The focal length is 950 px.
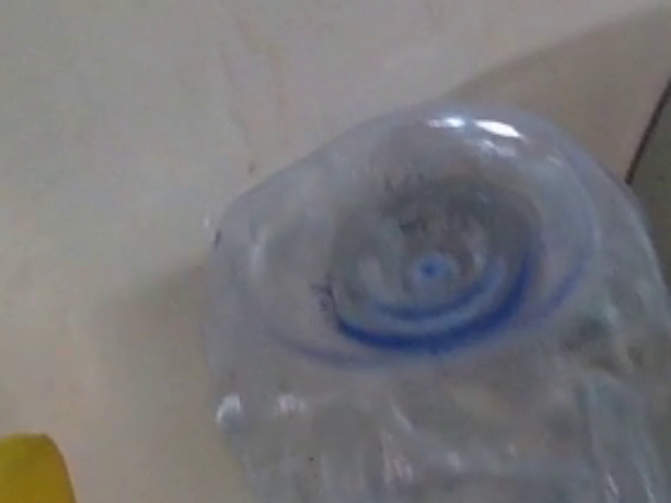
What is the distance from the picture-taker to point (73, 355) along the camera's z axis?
0.11 meters

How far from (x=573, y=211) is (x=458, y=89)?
38 mm

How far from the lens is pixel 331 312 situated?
93 millimetres

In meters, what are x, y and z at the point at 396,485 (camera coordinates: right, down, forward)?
(0.006, 0.021, 0.090)

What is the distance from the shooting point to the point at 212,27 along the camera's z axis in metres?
0.10

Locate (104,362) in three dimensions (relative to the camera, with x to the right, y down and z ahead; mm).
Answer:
(-25, 12, 110)

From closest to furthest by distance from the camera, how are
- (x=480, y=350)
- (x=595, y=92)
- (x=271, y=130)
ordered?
(x=480, y=350), (x=271, y=130), (x=595, y=92)

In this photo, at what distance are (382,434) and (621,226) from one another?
0.03 m

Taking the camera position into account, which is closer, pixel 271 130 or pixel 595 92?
pixel 271 130

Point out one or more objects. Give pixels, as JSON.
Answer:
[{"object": "clear bottle", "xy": [439, 350]}]

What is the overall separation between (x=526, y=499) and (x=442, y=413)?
1.3cm

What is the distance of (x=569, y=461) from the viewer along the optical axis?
9.1cm

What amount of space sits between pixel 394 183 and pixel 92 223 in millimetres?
32

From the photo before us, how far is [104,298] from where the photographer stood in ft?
0.35

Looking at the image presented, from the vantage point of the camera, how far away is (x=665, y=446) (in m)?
0.10

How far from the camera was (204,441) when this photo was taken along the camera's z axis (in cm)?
12.5

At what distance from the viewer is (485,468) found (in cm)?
9.0

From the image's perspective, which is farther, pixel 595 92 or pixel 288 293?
pixel 595 92
